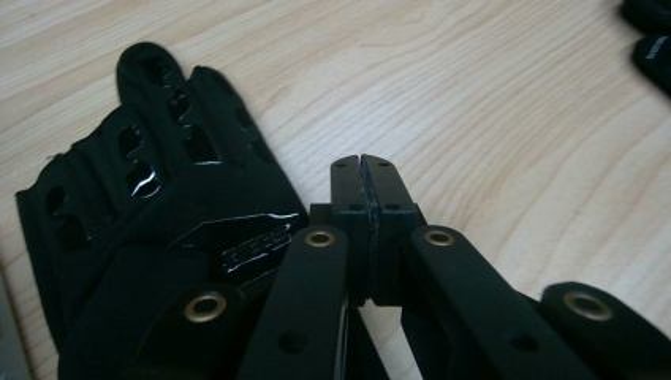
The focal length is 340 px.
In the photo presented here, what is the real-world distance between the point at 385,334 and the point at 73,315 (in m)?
0.10

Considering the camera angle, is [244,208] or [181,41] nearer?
[244,208]

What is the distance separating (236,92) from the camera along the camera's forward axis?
161 millimetres

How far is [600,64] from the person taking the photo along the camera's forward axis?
169mm

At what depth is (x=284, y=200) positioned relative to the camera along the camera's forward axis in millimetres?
121

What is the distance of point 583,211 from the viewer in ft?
0.46

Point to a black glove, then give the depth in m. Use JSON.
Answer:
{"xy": [160, 230], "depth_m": 0.112}

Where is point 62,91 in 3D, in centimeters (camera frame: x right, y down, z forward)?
(-13.0, -4.7, 16.1)

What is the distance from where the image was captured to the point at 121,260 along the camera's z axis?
0.10 metres

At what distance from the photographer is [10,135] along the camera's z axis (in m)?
0.15

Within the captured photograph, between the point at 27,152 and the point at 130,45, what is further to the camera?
the point at 130,45

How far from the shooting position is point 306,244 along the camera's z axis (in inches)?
2.90

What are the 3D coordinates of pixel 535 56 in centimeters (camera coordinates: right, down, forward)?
(10.0, -6.7, 17.1)

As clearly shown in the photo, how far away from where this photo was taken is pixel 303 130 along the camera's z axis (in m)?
0.15

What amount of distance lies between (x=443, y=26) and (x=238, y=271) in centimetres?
15.8

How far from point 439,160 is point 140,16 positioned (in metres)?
0.17

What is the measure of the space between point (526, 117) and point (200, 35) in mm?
165

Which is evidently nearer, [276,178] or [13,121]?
[276,178]
